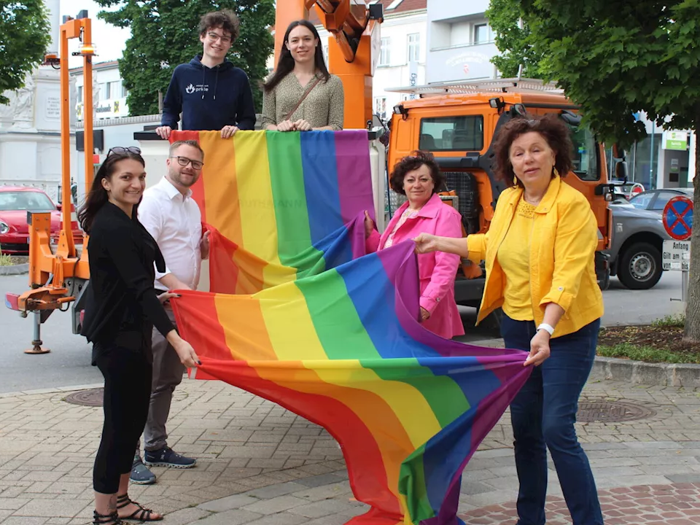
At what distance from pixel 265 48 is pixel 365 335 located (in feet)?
118

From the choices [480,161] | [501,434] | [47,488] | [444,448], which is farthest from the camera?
[480,161]

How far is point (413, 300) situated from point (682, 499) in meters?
1.88

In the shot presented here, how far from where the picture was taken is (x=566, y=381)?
455 centimetres

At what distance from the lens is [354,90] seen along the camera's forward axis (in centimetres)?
1136

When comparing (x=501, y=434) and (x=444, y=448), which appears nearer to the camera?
(x=444, y=448)

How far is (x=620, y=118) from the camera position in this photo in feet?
33.3

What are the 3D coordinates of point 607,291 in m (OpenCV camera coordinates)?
(4.45, 0.50, 16.93)

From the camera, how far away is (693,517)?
5.20 m

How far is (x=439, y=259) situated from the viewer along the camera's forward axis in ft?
18.9

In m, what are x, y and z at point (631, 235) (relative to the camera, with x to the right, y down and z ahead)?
(4.95, -0.48, 17.24)

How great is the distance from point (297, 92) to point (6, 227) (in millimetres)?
15837

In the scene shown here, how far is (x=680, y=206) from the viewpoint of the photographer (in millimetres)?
11473

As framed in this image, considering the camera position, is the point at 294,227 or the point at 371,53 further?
the point at 371,53

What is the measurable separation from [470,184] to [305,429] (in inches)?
215

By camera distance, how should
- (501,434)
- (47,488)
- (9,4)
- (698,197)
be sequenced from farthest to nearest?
(9,4), (698,197), (501,434), (47,488)

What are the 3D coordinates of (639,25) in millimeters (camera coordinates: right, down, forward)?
(2848, -2333, 9625)

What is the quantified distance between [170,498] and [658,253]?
13.8m

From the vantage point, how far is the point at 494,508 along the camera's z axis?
5.38m

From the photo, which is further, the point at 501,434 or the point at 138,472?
the point at 501,434

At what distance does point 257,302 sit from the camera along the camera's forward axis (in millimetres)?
5674

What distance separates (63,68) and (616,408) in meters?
6.06

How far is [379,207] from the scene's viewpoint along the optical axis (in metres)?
7.52
